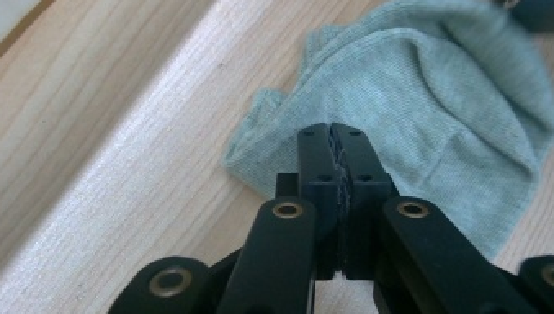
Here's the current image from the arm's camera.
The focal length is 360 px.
What is the depth value of pixel column 95, row 303?
[a] 0.200 m [b] 0.105 m [c] 0.380 m [d] 0.055 m
Answer: b
How far off is pixel column 89, row 270 from pixel column 80, row 303?
Answer: 0.009 m
From this vantage point, how far off is pixel column 146, row 156?
[a] 0.260 m [b] 0.174 m [c] 0.116 m
Answer: c
What's the z-distance of pixel column 80, row 303 from the camera?
[a] 0.150 m [b] 0.105 m [c] 0.216 m
Answer: b
How far back from the lens is pixel column 26, row 49?
[a] 0.060 m [b] 0.120 m [c] 0.243 m
Answer: b
